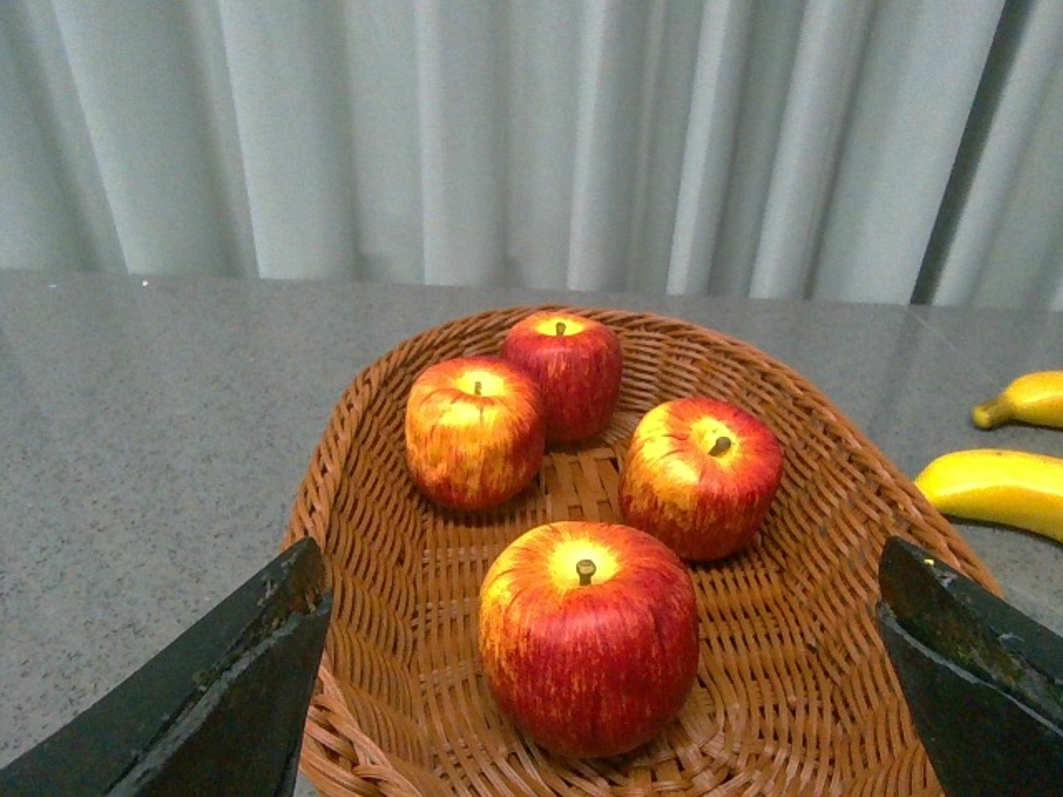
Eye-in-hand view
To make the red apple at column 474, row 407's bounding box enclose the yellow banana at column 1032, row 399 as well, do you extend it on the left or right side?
right
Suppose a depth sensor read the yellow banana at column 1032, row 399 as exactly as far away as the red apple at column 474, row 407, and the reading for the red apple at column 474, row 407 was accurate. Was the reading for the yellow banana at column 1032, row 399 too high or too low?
too low
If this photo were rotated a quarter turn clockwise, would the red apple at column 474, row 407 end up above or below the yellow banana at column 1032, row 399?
above
